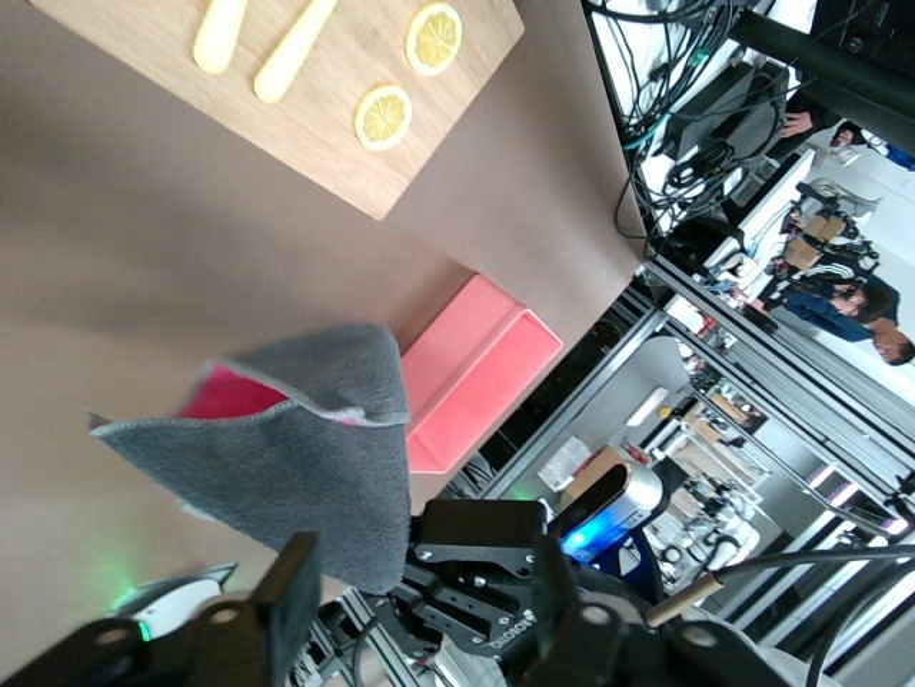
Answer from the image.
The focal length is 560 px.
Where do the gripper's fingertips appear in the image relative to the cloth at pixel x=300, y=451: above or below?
Below
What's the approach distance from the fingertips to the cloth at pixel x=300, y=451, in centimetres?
14.3 cm
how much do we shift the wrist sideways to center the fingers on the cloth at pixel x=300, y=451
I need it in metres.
Left 0.079 m
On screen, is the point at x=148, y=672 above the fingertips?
No
